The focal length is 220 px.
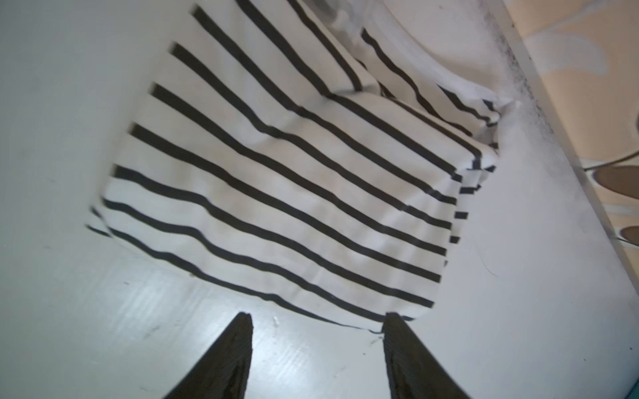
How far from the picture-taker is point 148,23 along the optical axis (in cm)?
12.5

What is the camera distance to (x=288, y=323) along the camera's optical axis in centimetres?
18.6

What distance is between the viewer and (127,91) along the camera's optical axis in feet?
0.42

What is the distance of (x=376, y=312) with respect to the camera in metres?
0.17

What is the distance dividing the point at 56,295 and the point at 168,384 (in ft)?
0.31

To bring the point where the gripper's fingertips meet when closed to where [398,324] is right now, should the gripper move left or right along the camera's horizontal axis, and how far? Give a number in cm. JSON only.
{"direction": "right", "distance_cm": 3.0}

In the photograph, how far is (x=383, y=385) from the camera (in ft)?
0.76

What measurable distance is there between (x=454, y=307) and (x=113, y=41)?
34.2 cm

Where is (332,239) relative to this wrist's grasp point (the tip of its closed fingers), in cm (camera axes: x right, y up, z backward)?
(1.1, 2.3, -7.1)

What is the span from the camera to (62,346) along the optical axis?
0.14m

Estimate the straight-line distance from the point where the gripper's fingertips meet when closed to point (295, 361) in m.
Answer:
0.13

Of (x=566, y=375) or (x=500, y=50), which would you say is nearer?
(x=500, y=50)

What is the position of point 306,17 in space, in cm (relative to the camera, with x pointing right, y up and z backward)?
(-0.8, 10.5, -13.7)

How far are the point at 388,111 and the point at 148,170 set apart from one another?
0.515ft

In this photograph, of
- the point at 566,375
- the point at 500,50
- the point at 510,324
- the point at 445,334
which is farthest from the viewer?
the point at 566,375

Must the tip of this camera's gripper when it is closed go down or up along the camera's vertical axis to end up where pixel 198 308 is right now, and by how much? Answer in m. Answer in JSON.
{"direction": "down", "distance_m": 0.023}

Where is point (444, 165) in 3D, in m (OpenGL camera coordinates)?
(0.089, 0.023, -0.157)

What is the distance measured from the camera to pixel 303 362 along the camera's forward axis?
0.649ft

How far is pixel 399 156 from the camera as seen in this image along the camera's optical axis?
15.8cm

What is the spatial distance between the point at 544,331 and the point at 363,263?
0.33 m

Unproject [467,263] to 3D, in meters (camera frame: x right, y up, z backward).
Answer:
(0.156, -0.063, -0.233)

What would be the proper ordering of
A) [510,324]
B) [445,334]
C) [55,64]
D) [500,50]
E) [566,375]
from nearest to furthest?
1. [55,64]
2. [500,50]
3. [445,334]
4. [510,324]
5. [566,375]

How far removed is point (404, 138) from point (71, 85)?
0.649 ft

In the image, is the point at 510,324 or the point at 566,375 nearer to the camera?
the point at 510,324

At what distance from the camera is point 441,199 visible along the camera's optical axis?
0.568 ft

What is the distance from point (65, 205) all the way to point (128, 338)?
9.1cm

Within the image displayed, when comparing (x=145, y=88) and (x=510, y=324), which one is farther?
(x=510, y=324)
